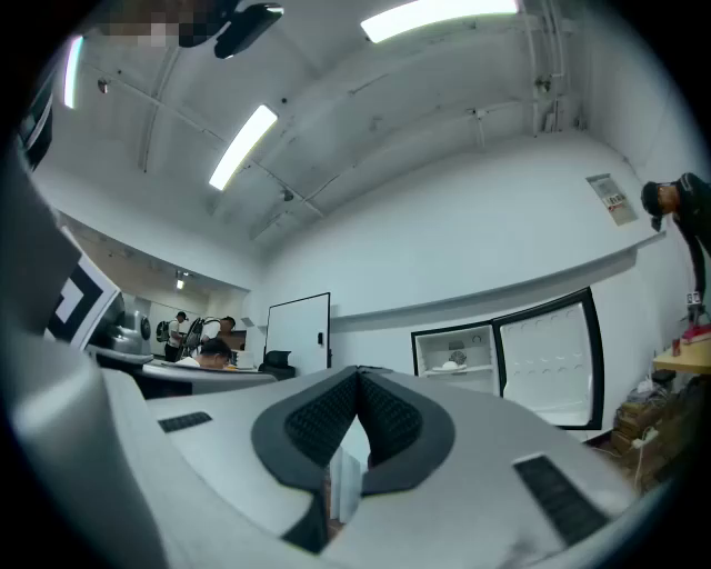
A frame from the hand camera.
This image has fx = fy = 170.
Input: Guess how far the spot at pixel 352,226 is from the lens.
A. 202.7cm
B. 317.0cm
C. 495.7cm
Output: A
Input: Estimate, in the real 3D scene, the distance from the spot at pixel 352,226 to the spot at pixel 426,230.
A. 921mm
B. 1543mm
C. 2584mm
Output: A
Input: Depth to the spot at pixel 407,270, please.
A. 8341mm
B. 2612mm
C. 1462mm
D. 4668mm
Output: C
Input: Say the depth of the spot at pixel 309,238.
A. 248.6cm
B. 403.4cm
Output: A
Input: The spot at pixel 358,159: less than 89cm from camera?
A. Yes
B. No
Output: B
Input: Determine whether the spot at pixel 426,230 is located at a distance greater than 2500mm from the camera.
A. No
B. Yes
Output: A
